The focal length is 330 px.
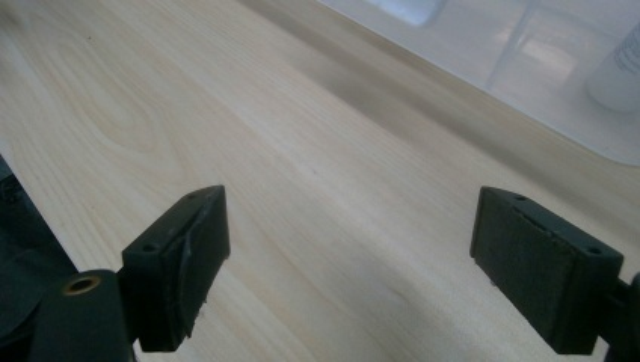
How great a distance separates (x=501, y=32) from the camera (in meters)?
0.205

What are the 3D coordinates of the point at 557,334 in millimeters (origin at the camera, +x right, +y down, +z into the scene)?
(51, 33, 69)

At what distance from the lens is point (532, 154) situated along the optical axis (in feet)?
0.545

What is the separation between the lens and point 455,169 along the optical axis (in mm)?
165

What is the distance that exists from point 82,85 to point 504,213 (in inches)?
9.63

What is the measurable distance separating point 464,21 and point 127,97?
0.218 meters

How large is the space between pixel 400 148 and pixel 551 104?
3.47 inches

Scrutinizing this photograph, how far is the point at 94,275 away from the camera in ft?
0.210

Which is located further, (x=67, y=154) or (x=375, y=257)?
(x=67, y=154)

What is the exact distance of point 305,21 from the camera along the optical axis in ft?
0.723

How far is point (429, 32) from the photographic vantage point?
208 mm

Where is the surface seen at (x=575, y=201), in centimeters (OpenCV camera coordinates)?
(12.1, 1.0, 15.4)

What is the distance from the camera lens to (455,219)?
15.4 cm

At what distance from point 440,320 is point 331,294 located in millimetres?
46

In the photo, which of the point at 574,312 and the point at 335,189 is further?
the point at 335,189

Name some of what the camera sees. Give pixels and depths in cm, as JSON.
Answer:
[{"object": "bottle", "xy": [619, 68], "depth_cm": 16.5}]

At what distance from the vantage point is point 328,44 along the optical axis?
0.210 meters

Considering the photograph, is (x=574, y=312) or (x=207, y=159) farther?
(x=207, y=159)
